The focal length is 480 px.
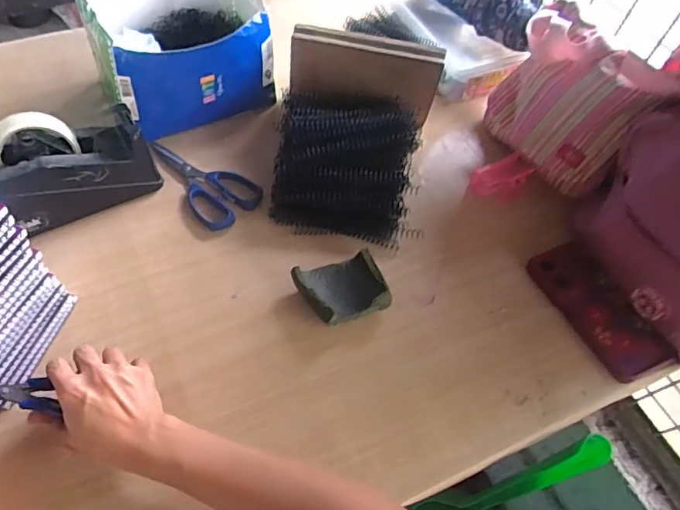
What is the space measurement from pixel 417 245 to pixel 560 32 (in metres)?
0.289

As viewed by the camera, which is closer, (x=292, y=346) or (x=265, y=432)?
(x=265, y=432)

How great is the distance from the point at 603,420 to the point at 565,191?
46.8 centimetres

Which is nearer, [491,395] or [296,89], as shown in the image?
[491,395]

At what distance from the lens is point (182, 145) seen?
2.152ft

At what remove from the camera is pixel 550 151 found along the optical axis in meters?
0.647

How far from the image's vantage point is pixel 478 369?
0.525 m

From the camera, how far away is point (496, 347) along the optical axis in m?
0.537

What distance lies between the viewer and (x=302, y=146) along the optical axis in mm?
589

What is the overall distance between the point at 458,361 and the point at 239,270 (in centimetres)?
26.6

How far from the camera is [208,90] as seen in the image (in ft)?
2.060

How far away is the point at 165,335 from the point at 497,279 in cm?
38.0

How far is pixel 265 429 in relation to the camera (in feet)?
1.495

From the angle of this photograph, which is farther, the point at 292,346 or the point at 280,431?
the point at 292,346

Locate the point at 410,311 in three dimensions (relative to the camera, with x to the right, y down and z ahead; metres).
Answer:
(0.078, 0.066, 0.553)

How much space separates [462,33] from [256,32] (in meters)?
0.380

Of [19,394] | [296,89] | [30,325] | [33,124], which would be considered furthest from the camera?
[296,89]

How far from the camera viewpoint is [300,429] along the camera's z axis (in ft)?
1.505

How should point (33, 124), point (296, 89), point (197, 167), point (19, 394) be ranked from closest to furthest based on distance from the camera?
1. point (19, 394)
2. point (33, 124)
3. point (197, 167)
4. point (296, 89)

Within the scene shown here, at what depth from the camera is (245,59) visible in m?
0.623

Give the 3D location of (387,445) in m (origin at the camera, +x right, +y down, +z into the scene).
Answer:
(0.046, 0.190, 0.469)

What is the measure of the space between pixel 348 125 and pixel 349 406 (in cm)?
33.5

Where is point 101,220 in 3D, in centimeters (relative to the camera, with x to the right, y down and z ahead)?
(-29.5, -4.2, 57.7)
